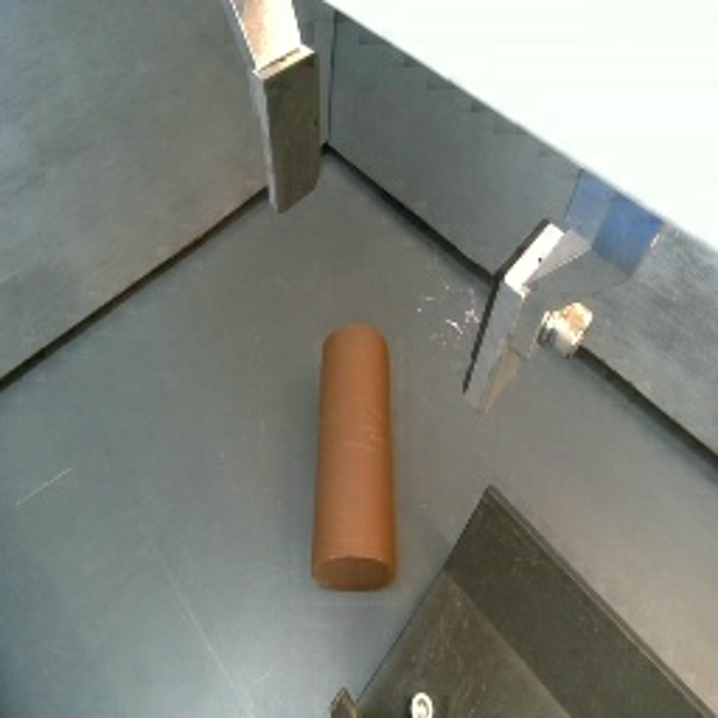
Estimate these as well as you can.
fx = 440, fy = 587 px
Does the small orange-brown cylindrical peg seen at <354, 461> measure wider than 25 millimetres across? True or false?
true
